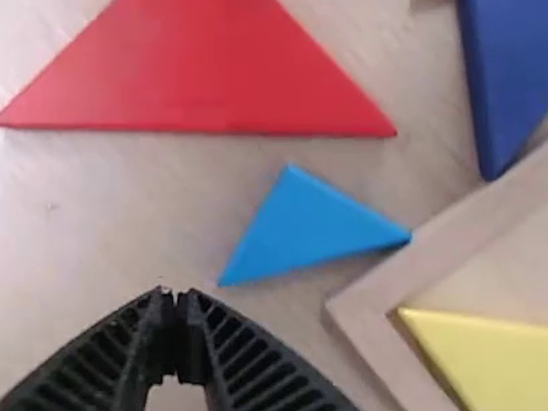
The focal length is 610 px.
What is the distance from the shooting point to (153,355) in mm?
116

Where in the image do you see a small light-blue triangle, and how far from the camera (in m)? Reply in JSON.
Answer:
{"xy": [313, 229], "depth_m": 0.149}

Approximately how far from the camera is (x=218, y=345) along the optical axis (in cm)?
11.5

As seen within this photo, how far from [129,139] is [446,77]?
80 mm

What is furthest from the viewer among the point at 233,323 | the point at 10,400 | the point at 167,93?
the point at 167,93

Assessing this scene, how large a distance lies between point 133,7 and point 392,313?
0.097m

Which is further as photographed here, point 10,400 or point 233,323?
point 233,323

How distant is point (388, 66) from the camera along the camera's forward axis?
155mm

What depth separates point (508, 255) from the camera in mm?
154

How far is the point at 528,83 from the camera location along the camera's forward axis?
0.493 feet

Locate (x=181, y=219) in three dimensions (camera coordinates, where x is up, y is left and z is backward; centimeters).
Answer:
(-0.4, 2.3, -15.3)

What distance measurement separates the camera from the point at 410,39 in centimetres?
15.5

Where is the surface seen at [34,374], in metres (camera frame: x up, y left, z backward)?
(-0.028, 0.040, -0.097)

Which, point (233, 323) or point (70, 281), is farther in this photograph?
point (70, 281)

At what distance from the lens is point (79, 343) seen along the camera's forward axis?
0.105m

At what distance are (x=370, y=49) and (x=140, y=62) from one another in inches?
2.22

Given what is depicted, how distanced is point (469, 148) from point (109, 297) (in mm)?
97

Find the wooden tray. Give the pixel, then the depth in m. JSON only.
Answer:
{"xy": [399, 298], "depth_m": 0.152}

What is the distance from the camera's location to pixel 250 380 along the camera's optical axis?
0.342 ft
